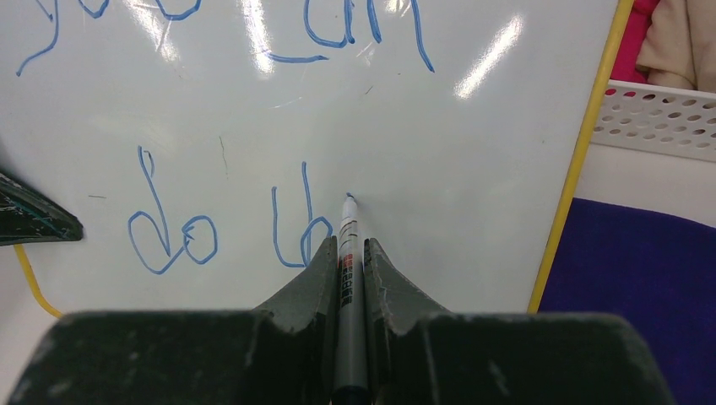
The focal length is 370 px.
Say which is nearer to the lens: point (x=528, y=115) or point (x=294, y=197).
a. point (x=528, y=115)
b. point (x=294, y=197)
a
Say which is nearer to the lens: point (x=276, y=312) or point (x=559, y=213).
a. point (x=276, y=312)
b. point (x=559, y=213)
a
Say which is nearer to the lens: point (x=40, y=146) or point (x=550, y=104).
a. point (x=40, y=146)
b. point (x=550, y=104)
b
